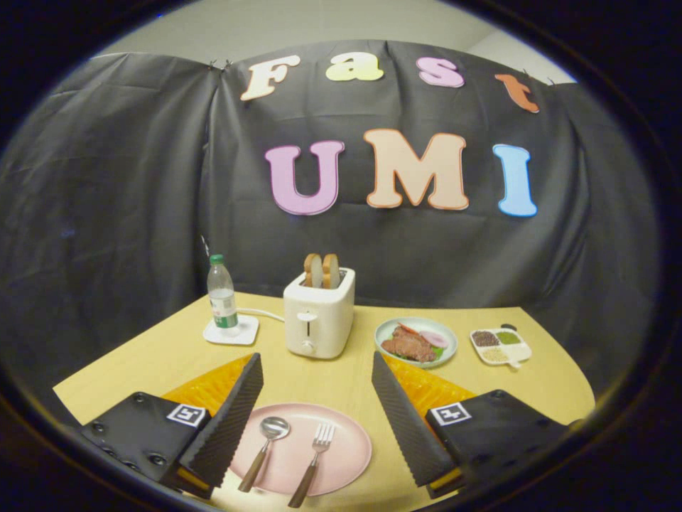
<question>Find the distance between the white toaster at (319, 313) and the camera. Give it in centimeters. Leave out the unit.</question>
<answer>41.2</answer>
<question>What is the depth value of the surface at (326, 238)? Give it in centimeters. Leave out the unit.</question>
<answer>78.0</answer>
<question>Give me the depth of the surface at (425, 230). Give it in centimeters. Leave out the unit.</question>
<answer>70.7</answer>
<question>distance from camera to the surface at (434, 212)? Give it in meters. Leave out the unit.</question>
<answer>0.689</answer>
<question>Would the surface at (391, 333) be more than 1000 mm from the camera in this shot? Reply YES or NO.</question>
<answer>NO</answer>
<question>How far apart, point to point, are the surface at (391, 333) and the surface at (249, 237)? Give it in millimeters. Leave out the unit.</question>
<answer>643</answer>
